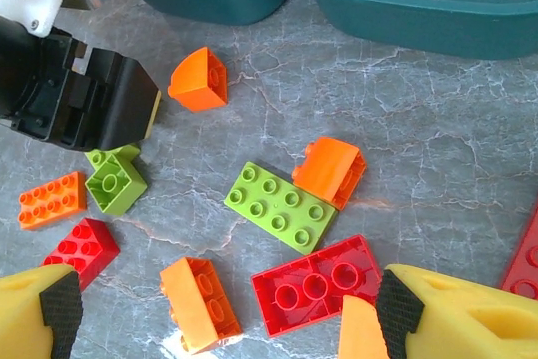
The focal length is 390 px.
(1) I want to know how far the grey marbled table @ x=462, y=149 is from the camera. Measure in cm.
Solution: Approx. 20.8 centimeters.
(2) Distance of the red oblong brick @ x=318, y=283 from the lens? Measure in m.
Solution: Approx. 0.202 meters.
